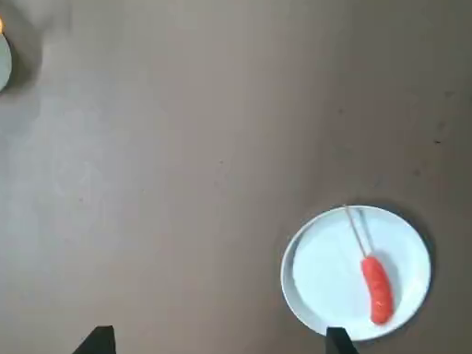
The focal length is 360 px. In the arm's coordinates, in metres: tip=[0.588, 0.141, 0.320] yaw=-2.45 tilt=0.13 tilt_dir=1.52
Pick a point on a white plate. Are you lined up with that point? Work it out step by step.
White plate: at (324, 286)
Going straight down, the gripper lands at: (258, 197)
Offset right in the image ≈ 0.088 m
Offset up in the image ≈ -0.118 m
Image right, in the arm's axes = (cos(yaw), sin(yaw)) = (cos(-2.45), sin(-2.45)) = (-0.770, -0.638)
Image up, in the arm's axes = (-sin(yaw), cos(yaw)) = (0.638, -0.770)
Move = offset right * image right + offset up * image up = 0.088 * (-0.770, -0.638) + (-0.118) * (0.638, -0.770) = (-0.143, 0.035) m
Goal = tip + move = (0.588, 0.141) + (-0.143, 0.035) = (0.445, 0.176) m
Distance to move = sqrt((-0.143)^2 + 0.035^2) = 0.147 m
Lined up (within 0.02 m)? 0.147 >= 0.02, so no
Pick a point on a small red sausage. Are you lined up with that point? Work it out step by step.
Small red sausage: at (375, 277)
Going straight down, the gripper lands at: (258, 197)
Offset right in the image ≈ 0.144 m
Offset up in the image ≈ -0.093 m
Image right, in the arm's axes = (cos(yaw), sin(yaw)) = (cos(-2.45), sin(-2.45)) = (-0.770, -0.638)
Image up, in the arm's axes = (-sin(yaw), cos(yaw)) = (0.638, -0.770)
Move = offset right * image right + offset up * image up = 0.144 * (-0.770, -0.638) + (-0.093) * (0.638, -0.770) = (-0.170, -0.020) m
Goal = tip + move = (0.588, 0.141) + (-0.170, -0.020) = (0.418, 0.121) m
Distance to move = sqrt((-0.170)^2 + (-0.020)^2) = 0.171 m
Lined up (within 0.02 m)? 0.171 >= 0.02, so no
